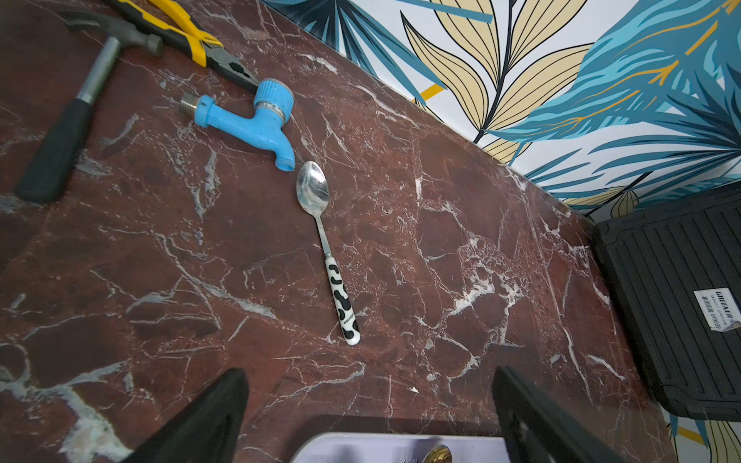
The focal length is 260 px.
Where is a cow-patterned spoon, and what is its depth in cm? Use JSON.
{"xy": [321, 224], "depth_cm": 28.2}
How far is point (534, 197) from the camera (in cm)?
56.7
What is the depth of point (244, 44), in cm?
31.4
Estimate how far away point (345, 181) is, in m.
0.322
